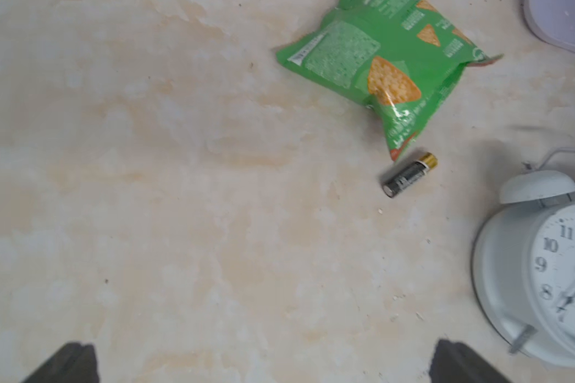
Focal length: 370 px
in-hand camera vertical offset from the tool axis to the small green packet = up: 21 mm
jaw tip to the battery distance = 246 mm
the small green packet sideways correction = right: 99 mm
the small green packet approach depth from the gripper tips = 210 mm
